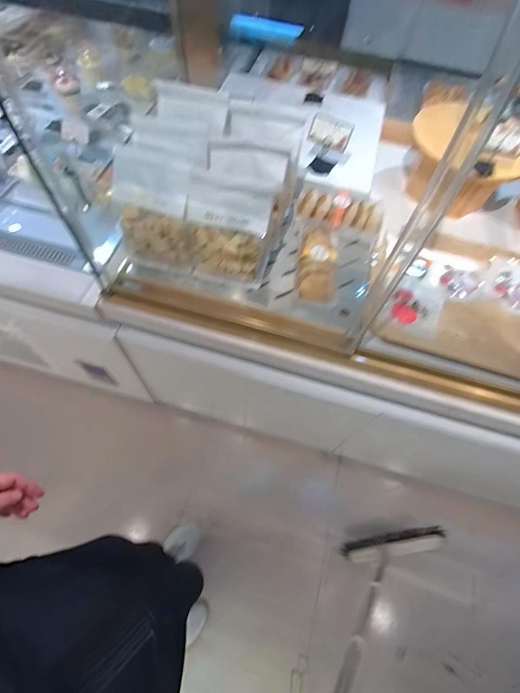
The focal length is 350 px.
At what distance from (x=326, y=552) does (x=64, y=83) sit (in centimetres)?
174.3

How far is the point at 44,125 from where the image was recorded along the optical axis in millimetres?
1120

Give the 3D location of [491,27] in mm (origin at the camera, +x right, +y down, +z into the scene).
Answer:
(746, -1029, 1114)

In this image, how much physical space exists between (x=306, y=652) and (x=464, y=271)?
1.139 meters

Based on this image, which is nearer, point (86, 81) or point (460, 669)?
point (460, 669)

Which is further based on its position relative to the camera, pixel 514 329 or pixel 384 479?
pixel 384 479

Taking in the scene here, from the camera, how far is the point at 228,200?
562 millimetres

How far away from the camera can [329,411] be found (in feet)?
4.198

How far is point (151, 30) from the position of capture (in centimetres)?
124.4

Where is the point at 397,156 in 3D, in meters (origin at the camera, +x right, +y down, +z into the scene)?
(0.405, -0.560, 1.020)

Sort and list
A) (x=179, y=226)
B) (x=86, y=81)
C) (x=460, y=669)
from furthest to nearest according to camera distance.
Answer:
(x=86, y=81)
(x=460, y=669)
(x=179, y=226)

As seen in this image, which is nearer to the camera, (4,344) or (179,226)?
(179,226)

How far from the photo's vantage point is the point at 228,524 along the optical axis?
110.3 cm

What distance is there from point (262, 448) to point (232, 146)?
1.008 m

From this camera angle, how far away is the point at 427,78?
1.059 metres

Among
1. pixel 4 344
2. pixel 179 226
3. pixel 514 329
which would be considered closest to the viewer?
pixel 179 226

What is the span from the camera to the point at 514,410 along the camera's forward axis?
0.651m

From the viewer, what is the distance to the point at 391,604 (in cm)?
114.1

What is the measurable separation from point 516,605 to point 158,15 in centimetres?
222.0

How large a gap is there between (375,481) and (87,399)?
3.710 ft

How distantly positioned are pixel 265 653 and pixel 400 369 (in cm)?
100.8

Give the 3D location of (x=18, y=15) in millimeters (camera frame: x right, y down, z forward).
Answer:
(-857, -1176, 1227)

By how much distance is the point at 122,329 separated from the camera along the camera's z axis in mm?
827
